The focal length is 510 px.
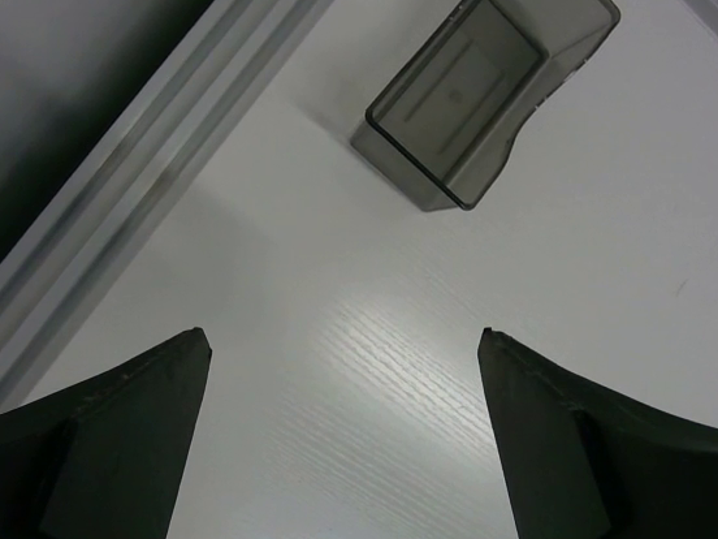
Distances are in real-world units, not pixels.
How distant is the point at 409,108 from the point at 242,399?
218 millimetres

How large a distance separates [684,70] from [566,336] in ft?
0.752

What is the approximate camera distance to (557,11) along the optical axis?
0.328 meters

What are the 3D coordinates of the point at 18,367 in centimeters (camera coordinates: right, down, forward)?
(-20.1, 5.8, 30.0)

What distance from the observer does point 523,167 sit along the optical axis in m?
0.363

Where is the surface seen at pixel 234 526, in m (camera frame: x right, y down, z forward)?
(-0.079, 0.164, 0.320)

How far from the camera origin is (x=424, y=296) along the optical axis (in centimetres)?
34.7

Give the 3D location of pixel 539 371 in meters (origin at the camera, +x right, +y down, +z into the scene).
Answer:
(0.038, 0.021, 0.106)

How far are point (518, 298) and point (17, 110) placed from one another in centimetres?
34.1

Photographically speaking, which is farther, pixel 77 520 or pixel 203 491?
pixel 203 491

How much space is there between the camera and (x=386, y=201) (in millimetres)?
340

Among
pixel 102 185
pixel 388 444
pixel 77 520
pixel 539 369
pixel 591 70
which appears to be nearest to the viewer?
pixel 77 520

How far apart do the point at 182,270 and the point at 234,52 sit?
14.0 cm

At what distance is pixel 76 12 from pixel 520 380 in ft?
1.026

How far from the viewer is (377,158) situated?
31.6cm

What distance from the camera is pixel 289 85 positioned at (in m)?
0.324

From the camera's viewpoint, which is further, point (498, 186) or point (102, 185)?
point (498, 186)

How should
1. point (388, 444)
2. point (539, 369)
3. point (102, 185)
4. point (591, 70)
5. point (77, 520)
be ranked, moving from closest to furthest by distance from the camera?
point (77, 520) < point (539, 369) < point (102, 185) < point (388, 444) < point (591, 70)

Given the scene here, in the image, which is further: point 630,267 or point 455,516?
point 630,267

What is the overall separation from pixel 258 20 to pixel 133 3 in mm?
81

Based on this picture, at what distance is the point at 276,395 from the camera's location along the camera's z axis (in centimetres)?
32.5

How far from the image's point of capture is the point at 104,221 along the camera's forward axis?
1.007 feet

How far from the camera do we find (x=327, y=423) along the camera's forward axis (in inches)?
13.12
